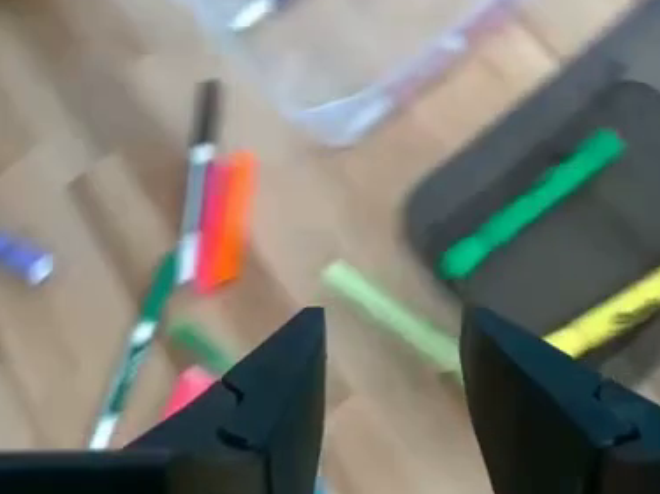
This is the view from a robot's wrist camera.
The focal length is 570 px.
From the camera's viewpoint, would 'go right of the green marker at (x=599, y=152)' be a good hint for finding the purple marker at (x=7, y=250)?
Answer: no
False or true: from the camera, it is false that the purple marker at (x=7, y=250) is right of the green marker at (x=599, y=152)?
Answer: true
